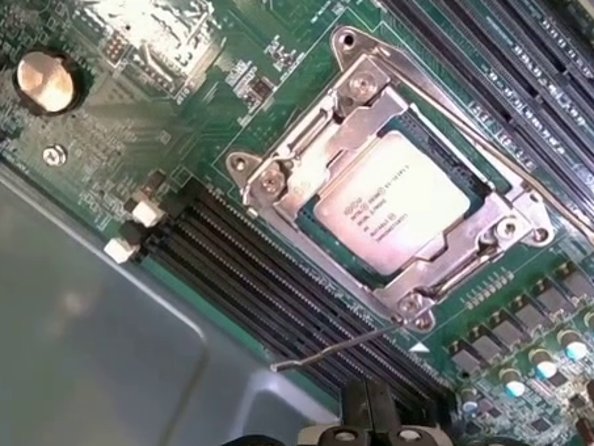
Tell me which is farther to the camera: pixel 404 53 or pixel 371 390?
pixel 404 53

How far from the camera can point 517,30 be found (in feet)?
0.495

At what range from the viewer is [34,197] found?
0.203m

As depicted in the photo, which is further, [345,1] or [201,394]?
[201,394]

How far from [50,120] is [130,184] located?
0.036 meters

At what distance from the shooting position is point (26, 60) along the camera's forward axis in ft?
0.588

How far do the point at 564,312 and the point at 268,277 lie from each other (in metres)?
0.115

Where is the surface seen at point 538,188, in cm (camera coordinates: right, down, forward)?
(8.2, -1.2, 17.1)

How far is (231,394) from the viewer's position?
0.670ft

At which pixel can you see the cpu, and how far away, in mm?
[396, 207], 176 mm

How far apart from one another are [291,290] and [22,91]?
0.391 feet

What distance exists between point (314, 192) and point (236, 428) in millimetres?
95

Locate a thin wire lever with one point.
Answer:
(329, 352)

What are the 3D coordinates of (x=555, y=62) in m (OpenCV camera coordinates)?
(0.078, -0.049, 0.153)

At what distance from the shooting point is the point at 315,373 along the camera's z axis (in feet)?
0.726

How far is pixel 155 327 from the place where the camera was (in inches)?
7.93

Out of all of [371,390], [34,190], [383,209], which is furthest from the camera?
[34,190]

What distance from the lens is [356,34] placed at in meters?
0.161

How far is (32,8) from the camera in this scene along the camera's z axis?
0.176 metres
